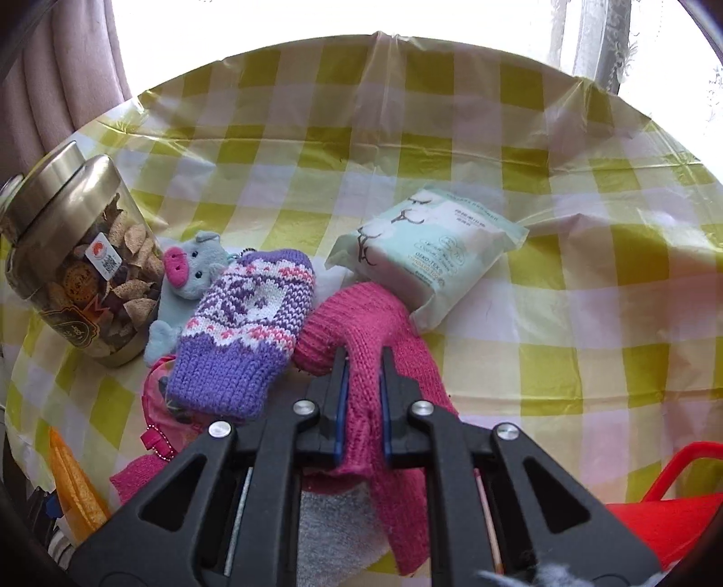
distance from the pale green soft packet @ <433, 252> to the limp pink glove @ <371, 352> is roughly 4 inches
In this image, the depth of the limp pink glove @ <371, 352> is roughly 4 inches.
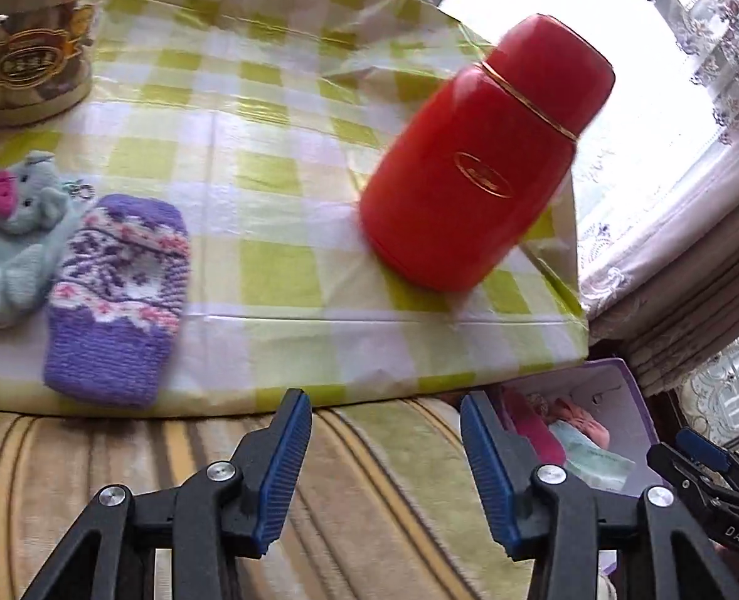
distance from the green-and-white checked plastic cloth @ <278, 265> to pixel <215, 431> is roughly 5 inches
In this image, the depth of pixel <679, 170> is roughly 36 inches.
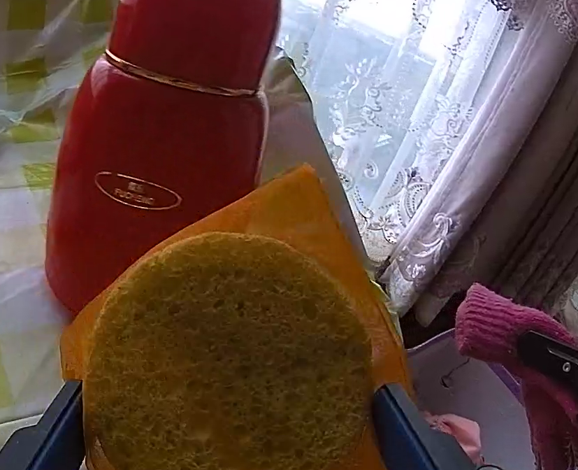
distance from the tall red thermos @ <169, 122> to the round yellow sponge @ <230, 381> is roughly 6 inches
In this image, the depth of the round yellow sponge @ <230, 381> is roughly 4 inches.
